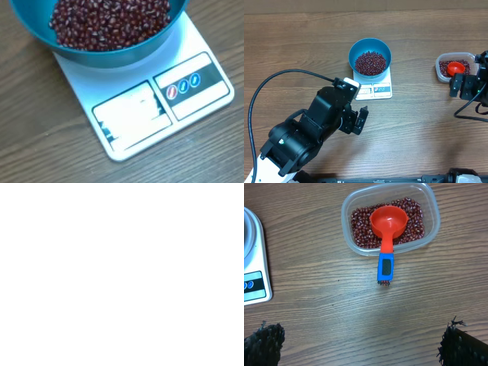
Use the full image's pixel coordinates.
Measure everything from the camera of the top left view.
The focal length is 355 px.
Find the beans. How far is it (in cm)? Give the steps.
Location: (110, 5)
Opposite edges: (54, 10), (169, 5)
Apparent span = √((169 - 54)² + (10 - 5)²) = 115 px
Physical span ≈ 12.1 cm
Depth = focal length · physical span / apparent span = 355 · 12.1 / 115 = 37.4 cm
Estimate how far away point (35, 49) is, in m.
0.407
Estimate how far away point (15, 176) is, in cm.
36.2
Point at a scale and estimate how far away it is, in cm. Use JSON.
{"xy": [141, 112], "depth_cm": 37.0}
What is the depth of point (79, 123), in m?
0.383
